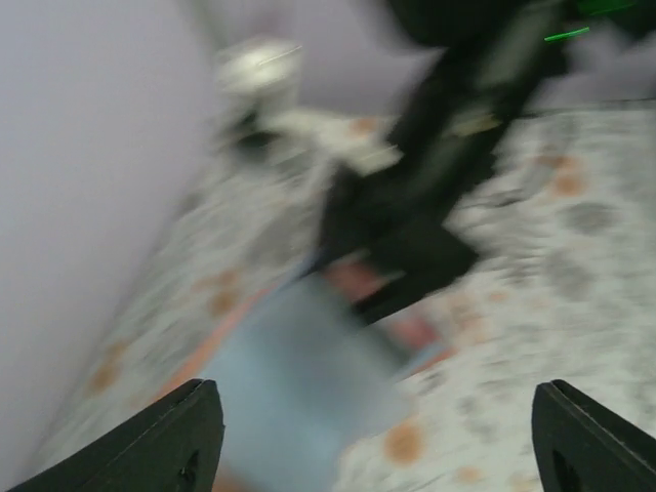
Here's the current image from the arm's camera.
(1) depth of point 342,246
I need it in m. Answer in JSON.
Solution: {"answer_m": 0.20}
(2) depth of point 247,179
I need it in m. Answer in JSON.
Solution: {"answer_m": 0.76}
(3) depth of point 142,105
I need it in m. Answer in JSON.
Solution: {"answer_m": 0.69}
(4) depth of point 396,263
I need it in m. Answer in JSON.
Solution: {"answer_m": 0.20}
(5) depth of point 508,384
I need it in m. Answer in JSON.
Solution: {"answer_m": 0.44}
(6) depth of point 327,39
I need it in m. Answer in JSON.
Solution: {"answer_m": 0.75}
